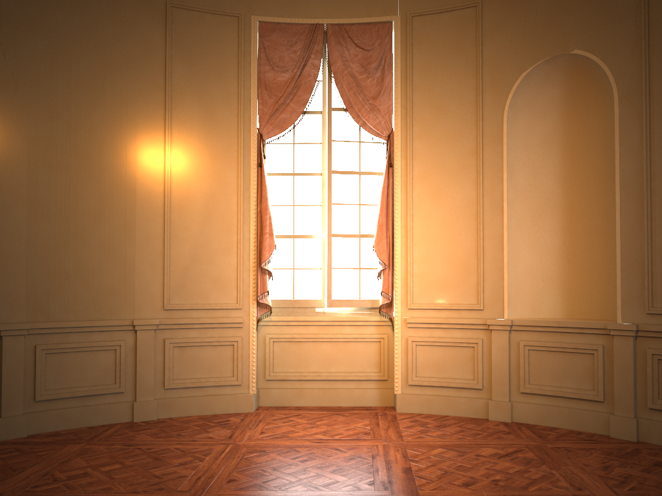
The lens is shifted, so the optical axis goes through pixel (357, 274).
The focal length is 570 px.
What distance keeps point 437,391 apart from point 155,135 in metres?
3.46

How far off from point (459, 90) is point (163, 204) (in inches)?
114

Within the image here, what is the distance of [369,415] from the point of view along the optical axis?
5226 mm

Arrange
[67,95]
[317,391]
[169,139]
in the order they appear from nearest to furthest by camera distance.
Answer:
[67,95], [169,139], [317,391]

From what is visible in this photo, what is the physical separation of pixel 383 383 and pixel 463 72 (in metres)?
3.06

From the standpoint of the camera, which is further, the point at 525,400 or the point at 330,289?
the point at 330,289

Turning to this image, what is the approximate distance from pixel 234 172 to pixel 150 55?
1249 mm

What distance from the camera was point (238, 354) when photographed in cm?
534

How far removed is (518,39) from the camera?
5.06 meters

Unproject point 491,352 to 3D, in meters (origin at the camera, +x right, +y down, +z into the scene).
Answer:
(1.19, 0.70, 5.11)

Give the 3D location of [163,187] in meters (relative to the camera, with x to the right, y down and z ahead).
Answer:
(-1.75, -0.79, 5.18)

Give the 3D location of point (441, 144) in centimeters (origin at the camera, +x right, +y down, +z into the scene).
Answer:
(78, -121, 533)

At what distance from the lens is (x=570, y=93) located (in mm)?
5157

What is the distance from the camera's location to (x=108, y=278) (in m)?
4.94

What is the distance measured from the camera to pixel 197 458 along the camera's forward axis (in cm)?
391

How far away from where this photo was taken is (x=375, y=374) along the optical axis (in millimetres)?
5645

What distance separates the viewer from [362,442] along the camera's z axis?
4323 mm

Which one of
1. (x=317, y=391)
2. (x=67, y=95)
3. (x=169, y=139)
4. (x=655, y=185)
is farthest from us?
(x=317, y=391)

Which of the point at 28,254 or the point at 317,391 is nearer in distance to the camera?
the point at 28,254

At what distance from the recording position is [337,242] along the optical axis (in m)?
5.60

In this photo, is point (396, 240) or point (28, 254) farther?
point (396, 240)

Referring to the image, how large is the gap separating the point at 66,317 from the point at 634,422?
458 centimetres

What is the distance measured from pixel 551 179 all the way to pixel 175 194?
136 inches
